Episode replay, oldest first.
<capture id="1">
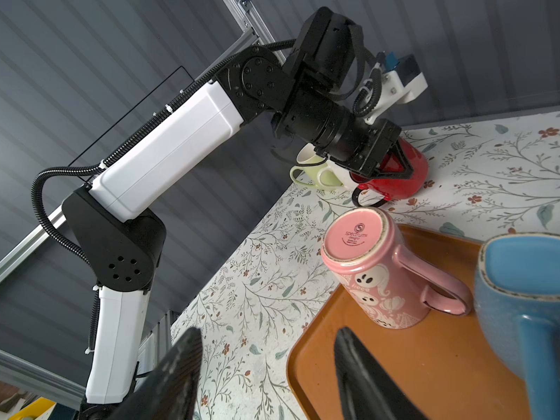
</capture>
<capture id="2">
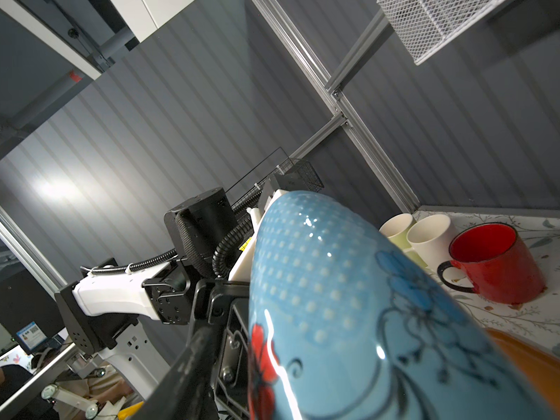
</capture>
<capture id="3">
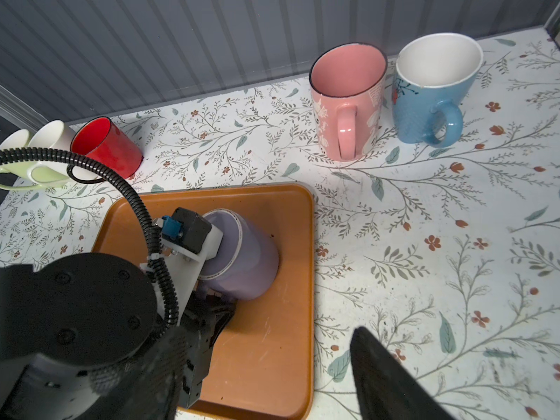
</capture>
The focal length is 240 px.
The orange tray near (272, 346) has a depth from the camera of 27.6 cm.
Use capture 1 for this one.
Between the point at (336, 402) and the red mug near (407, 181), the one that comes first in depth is the point at (336, 402).
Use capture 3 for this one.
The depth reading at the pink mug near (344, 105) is 26.0 cm.
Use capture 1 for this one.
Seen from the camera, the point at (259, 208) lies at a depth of 79.2 cm.
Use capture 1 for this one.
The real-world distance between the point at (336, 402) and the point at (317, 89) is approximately 34.5 cm.
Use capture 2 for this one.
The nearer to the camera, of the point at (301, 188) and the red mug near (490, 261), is the point at (301, 188).
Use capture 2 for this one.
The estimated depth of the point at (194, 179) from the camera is 74.3 cm.
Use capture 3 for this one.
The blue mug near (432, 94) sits 25.6 cm from the camera.
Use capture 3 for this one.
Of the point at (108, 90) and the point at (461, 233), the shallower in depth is the point at (461, 233).
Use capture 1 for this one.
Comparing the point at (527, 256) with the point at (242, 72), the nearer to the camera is the point at (527, 256).
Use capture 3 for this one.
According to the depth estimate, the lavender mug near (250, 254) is 25.1 cm from the camera.
